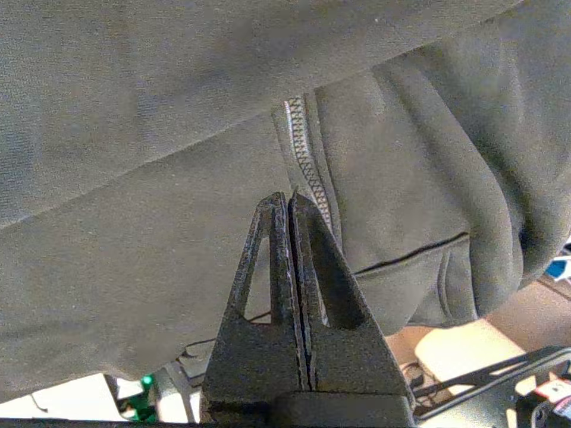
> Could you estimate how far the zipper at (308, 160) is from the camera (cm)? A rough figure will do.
The depth is 18 cm.
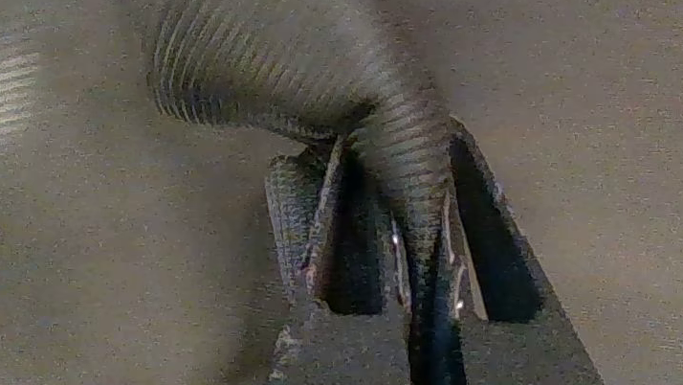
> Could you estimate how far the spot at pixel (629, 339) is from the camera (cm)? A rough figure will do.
The depth is 17 cm.
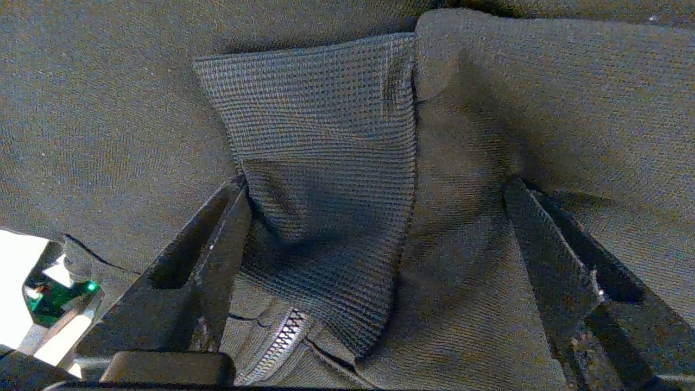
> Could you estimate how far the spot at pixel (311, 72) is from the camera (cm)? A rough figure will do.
The depth is 9 cm.
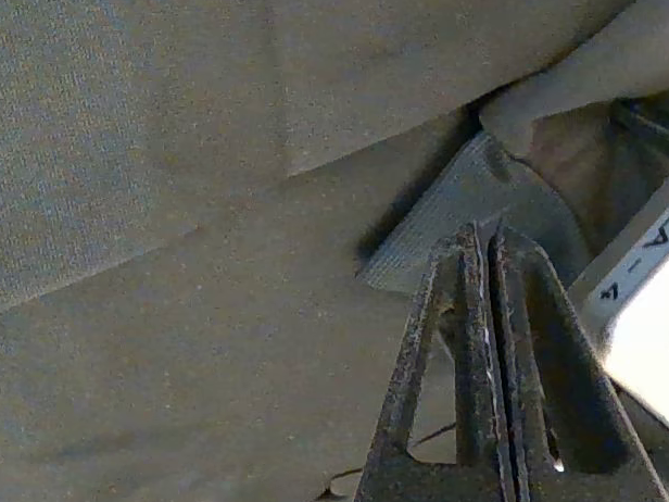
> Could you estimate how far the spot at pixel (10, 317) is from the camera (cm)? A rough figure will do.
The depth is 18 cm.
